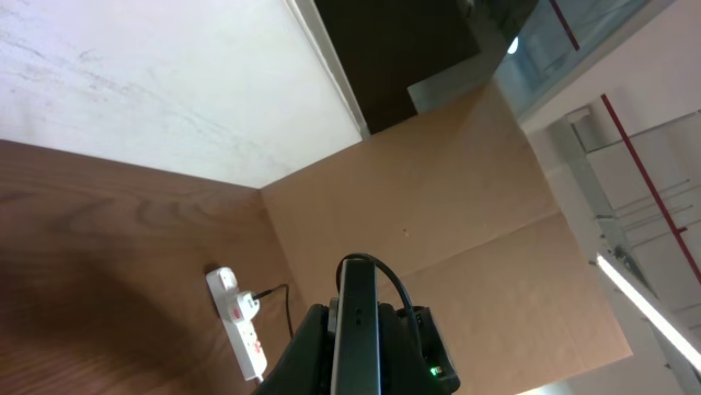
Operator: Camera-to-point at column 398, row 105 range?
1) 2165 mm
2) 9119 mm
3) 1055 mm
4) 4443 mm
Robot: 3
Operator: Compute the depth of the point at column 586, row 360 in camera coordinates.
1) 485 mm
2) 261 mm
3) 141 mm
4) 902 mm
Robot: 4
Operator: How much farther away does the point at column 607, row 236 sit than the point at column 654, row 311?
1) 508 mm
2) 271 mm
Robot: 1
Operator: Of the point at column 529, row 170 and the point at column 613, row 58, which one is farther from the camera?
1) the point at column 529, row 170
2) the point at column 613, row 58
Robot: 2
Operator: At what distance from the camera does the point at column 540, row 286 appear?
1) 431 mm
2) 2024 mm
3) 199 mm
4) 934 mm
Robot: 4
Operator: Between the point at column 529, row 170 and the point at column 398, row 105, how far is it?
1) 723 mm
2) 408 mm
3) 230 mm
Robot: 2
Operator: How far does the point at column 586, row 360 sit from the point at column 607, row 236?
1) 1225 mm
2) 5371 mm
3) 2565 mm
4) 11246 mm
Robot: 3
